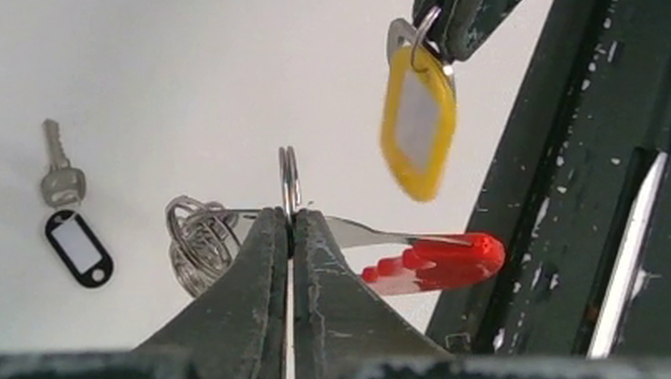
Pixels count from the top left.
Question: depth from camera for the spot at pixel (551, 167)
A: 8.2 inches B: 16.8 inches
Answer: B

Question: If I'm looking through this camera, how far away is the spot at pixel (502, 160)?
A: 8.3 inches B: 17.0 inches
Answer: B

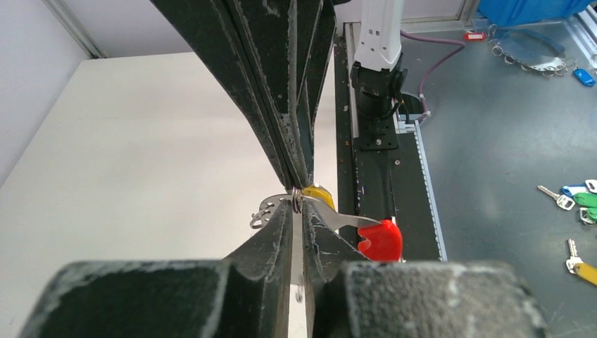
Question: depth from camera for the spot at pixel (374, 84)
A: 32.5 inches B: 52.3 inches C: 20.2 inches
Answer: C

Question: If I'm looking through this camera, how far away is the spot at pixel (438, 144)?
A: 22.4 inches B: 45.6 inches C: 92.5 inches
Answer: A

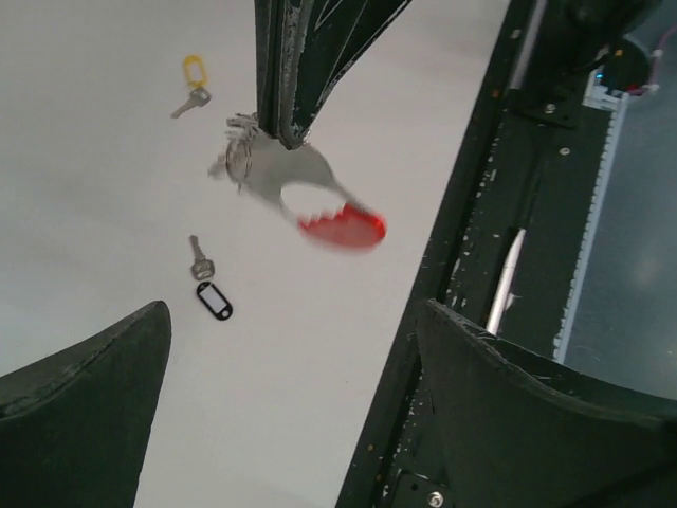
Question: depth from camera for the spot at pixel (394, 104)
A: 43.6 inches B: 21.8 inches
Answer: B

Question: If I'm looking through this camera, how far away is the spot at pixel (278, 84)?
A: 5.8 inches B: 3.6 inches
Answer: A

